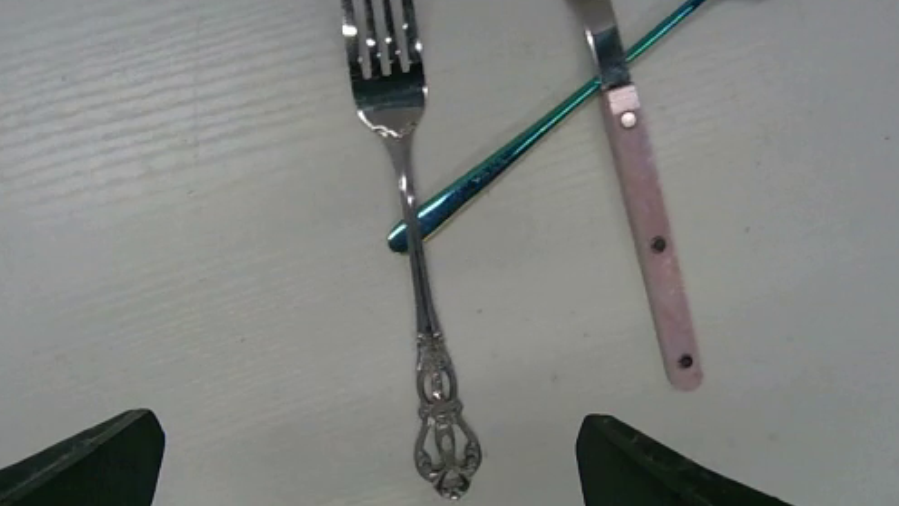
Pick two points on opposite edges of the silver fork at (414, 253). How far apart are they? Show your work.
Physical size ≈ 18.0 cm
Edge pixels: (378, 14), (453, 499)
Size in pixels = sqrt((453 - 378)^2 + (499 - 14)^2) = 491 px
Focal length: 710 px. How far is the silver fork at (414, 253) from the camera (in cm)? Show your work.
Distance = focal length * physical size / size in pixels = 710 * 18.0 / 491 = 26.0 cm
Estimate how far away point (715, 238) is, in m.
0.27
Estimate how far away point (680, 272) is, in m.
0.26
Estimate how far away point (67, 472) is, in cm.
10.9
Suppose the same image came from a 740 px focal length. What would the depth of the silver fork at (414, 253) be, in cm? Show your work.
Distance = focal length * physical size / size in pixels = 740 * 18.0 / 491 = 27.1 cm
